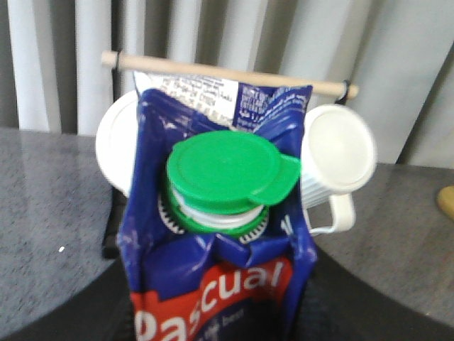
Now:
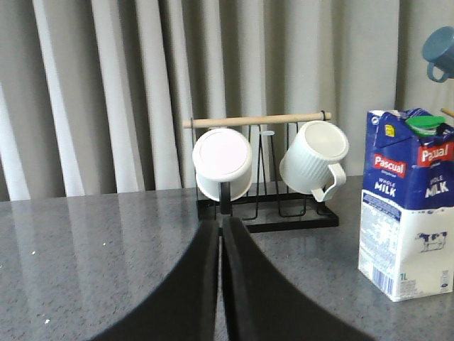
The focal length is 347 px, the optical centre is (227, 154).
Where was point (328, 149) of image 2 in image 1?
[339, 167]
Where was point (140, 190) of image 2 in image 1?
[53, 131]
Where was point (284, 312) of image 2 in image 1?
on the gripper
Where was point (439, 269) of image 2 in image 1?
out of view
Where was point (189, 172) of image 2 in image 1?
hidden
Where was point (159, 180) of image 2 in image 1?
[83, 122]
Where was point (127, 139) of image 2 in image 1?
[34, 52]
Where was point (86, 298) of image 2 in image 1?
out of view
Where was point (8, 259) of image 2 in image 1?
out of view
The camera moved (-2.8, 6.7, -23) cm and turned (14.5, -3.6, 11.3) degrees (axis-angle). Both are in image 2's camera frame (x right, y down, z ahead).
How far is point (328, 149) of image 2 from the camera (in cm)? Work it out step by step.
Match in image 1: (339, 167)
Lens distortion: small
With the camera's turn undone = (339, 167) rotated by (-14.5, 3.6, -11.3) degrees = (377, 232)
Disparity in y = 232 - 149 = 83 px
Pixels from centre = 232 - 154 = 78 px
Depth = (focal length * move down - pixels from centre * move ahead) / disparity = (347 * 6.7 - 78 * (-23)) / 83 = (2324.9 - (-1794)) / 83 = 4118.9 / 83 = 49.6 cm
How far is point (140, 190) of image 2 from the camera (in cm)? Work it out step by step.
Match in image 1: (53, 131)
Lens distortion: small
With the camera's turn undone = (53, 131) rotated by (-14.5, 3.6, -11.3) degrees = (83, 251)
Disparity in y = 251 - 190 = 61 px
Pixels from centre = 251 - 154 = 97 px
Depth = (focal length * move down - pixels from centre * move ahead) / disparity = (347 * 6.7 - 97 * (-23)) / 61 = (2324.9 - (-2231)) / 61 = 4555.9 / 61 = 74.7 cm
